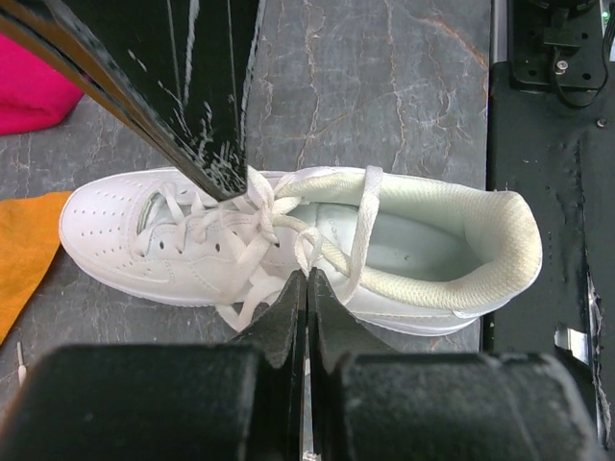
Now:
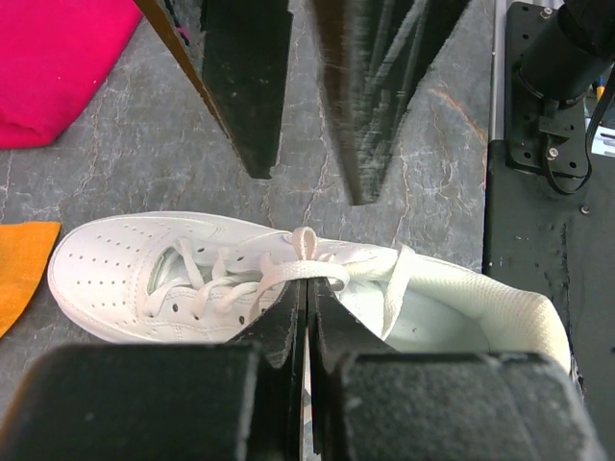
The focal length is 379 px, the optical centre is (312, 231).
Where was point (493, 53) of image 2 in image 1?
out of view
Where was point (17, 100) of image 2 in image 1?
[27, 84]
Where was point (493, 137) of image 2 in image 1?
[495, 60]
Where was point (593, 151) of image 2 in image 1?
[611, 59]
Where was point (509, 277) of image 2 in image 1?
hidden
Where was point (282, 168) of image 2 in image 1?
[273, 119]
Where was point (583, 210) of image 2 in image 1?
[600, 124]
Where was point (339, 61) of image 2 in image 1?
moved
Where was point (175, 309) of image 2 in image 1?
[161, 246]
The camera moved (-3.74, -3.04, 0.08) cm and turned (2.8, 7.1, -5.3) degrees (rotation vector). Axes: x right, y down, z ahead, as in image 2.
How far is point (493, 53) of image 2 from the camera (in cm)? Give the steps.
In image 1: out of view, so can't triangulate
Depth ≈ 37.2 cm
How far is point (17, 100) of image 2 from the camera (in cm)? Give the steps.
In image 1: (27, 84)
Lens distortion: small
With the camera's turn undone = (27, 84) rotated by (-2.8, -7.1, 5.3) degrees = (-31, 61)
Shift in x = -31 − 17 = -48 px
Pixels from centre = -31 − 312 = -343 px
Depth = (focal length × move right − pixels from centre × move ahead) ÷ shift = (379 × (-3.74) − (-343) × 0.08) ÷ (-48) = (-1417.46 − (-27.44)) ÷ (-48) = -1390.02 ÷ (-48) = 29.0 cm
